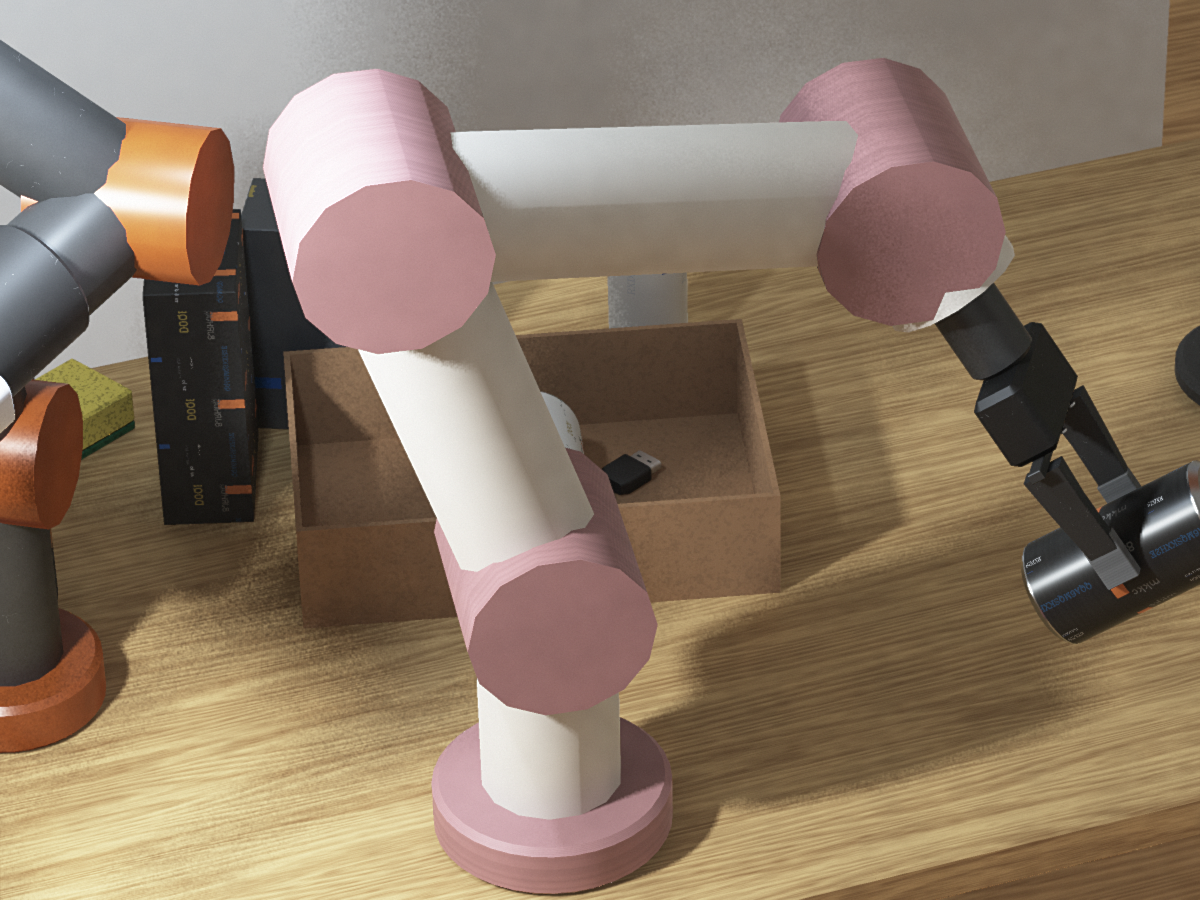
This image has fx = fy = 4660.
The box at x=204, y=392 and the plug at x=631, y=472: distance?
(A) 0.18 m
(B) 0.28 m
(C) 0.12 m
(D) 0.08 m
B

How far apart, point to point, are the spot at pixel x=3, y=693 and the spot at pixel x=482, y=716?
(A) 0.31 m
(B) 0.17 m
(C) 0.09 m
A

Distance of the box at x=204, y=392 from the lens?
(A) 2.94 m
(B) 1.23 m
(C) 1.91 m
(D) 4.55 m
A

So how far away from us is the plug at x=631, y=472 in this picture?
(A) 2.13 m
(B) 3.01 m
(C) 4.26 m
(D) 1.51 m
B

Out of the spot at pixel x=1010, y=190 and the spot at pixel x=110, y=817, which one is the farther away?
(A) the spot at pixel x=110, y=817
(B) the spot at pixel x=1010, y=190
B

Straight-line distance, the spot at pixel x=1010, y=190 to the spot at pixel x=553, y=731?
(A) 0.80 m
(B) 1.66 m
A

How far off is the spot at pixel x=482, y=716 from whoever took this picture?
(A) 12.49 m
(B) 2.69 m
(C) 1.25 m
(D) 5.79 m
B

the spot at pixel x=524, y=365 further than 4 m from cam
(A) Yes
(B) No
B

